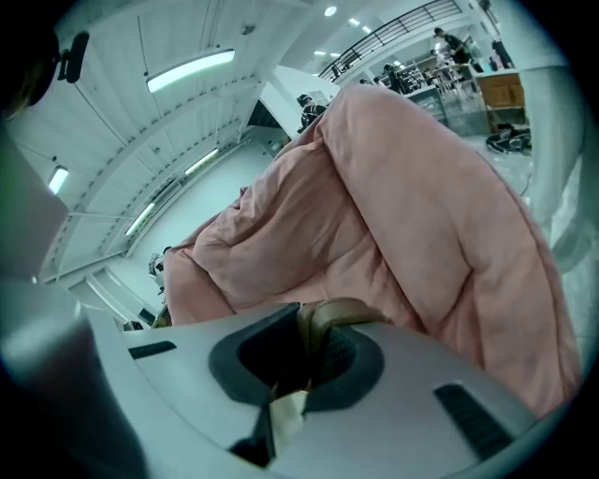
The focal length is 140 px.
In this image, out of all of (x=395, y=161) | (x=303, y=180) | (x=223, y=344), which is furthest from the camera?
(x=303, y=180)

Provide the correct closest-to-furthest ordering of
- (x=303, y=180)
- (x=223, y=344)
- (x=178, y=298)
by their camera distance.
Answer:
(x=223, y=344) → (x=303, y=180) → (x=178, y=298)

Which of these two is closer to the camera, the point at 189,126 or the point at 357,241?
the point at 357,241

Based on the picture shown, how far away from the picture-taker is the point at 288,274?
0.249 m

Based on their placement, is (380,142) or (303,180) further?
(303,180)

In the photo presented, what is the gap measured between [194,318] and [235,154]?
495.0cm

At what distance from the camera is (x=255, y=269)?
0.247 meters

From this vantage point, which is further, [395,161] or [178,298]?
[178,298]

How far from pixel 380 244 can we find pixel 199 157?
443.3 cm

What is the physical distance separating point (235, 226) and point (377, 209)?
230mm

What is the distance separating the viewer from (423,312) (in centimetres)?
15.5

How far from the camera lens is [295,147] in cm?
23.2

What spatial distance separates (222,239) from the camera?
250 millimetres

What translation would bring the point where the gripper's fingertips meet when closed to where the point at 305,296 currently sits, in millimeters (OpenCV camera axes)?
(16, 63, 153)

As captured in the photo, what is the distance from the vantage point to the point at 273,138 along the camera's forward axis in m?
4.059

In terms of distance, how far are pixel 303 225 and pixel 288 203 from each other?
0.042 meters

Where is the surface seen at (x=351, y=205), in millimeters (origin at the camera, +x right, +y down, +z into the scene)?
(82, -49, 219)

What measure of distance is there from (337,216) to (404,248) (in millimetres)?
108

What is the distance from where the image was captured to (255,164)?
411.8 centimetres

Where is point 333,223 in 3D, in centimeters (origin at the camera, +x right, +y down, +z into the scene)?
(5.2, -2.0, 22.0)

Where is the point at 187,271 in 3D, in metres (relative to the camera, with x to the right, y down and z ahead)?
(-0.272, 0.087, 0.281)

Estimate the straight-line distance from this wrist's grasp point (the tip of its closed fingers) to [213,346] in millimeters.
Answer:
68

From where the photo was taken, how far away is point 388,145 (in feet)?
0.432

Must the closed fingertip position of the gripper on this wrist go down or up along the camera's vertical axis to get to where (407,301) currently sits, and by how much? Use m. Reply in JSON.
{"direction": "down", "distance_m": 0.053}

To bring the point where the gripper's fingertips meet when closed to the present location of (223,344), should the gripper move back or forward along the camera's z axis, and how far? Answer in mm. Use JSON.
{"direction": "back", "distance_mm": 58}

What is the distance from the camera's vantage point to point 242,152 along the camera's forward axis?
3.985 metres

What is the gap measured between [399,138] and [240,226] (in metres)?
0.262
